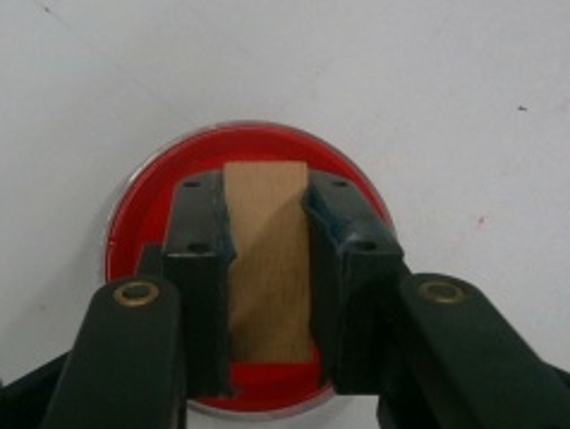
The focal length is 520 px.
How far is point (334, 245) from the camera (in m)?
0.088
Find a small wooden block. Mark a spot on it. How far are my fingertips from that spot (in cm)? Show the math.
Where the fingertips would meet: pixel (257, 227), depth: about 10.8 cm
Small wooden block: pixel (264, 185), depth: about 10.6 cm
Ahead = object depth - fingertip depth = 10.6 - 10.8 = -0.2 cm
Right of the fingertips: about 0.1 cm
Down from the fingertips: about -0.8 cm
Total distance = sqrt(ahead^2 + right^2 + down^2) = sqrt((-0.2)^2 + 0.1^2 + (-0.8)^2) = 0.8 cm
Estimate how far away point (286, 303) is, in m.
0.103
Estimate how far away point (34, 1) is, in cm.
16.5
